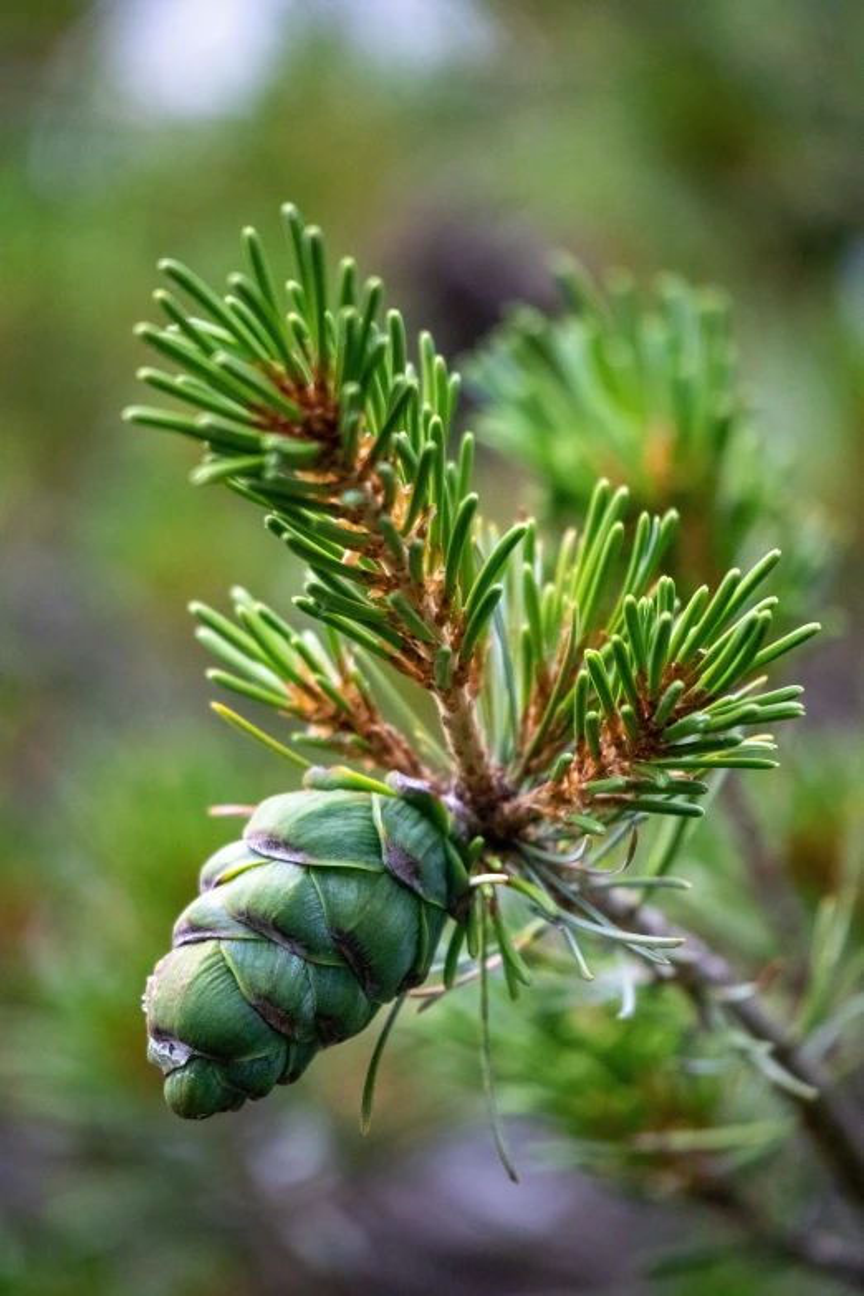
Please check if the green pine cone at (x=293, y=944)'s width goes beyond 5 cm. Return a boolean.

False

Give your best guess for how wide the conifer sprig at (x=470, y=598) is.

7.8 cm.

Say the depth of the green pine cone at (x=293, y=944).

21.5 cm.

